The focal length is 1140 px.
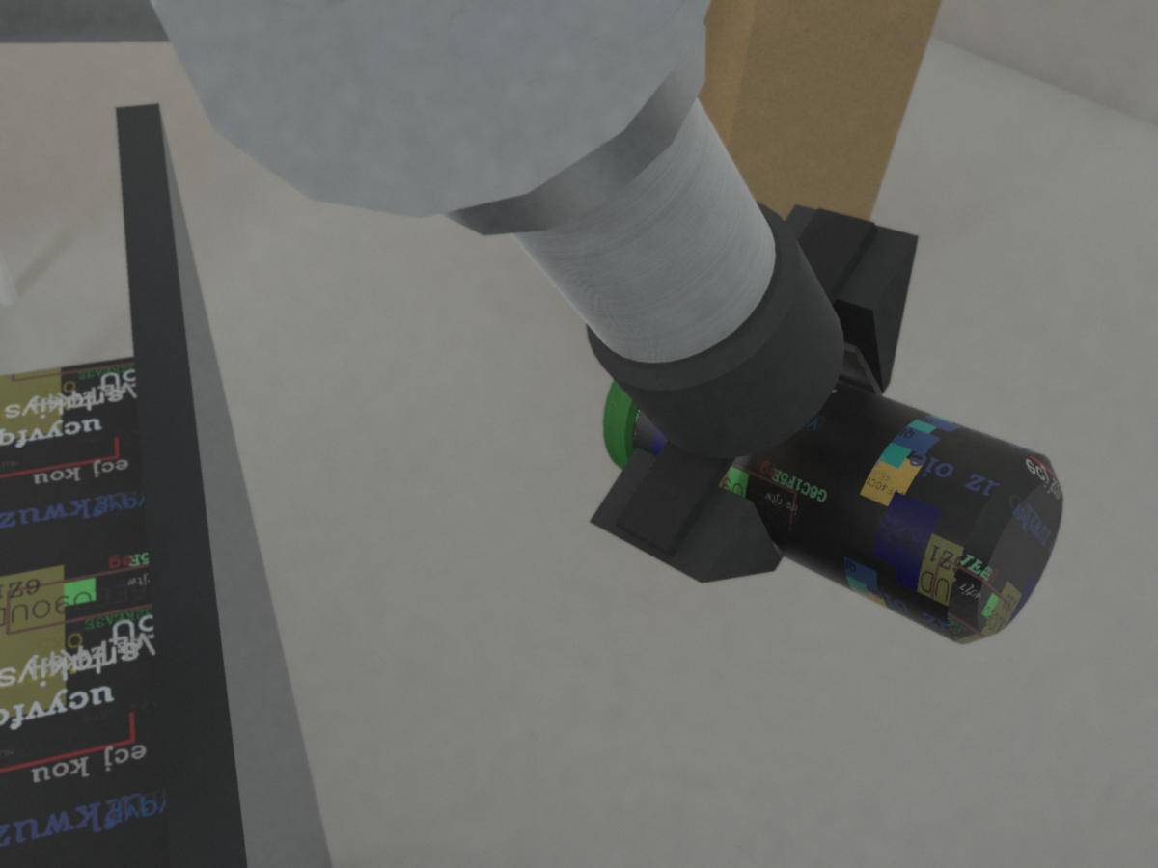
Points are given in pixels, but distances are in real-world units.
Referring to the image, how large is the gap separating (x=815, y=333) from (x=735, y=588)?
1.263 metres

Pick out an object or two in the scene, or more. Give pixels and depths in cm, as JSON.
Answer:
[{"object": "jar", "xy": [894, 506], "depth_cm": 33.8}]

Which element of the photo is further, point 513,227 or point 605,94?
point 513,227

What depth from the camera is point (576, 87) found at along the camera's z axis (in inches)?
7.61

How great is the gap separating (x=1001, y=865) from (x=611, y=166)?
4.277ft

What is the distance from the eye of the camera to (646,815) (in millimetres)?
1315

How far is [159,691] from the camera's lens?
348mm

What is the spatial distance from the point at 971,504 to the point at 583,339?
1.522m

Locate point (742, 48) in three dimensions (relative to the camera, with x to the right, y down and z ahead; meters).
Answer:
(0.209, -0.493, 1.462)

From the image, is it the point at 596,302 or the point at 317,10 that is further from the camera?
the point at 596,302

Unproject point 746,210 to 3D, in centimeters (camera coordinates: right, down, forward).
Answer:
(4.0, -5.3, 27.3)

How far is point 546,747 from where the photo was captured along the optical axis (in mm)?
1362

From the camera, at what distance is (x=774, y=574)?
1555 mm

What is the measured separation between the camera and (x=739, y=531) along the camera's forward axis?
0.326m

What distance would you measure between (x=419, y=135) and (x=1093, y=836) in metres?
1.412

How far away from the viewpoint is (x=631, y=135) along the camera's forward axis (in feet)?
0.726

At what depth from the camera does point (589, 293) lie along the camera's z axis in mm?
269

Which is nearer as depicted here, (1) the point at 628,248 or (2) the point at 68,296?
(1) the point at 628,248
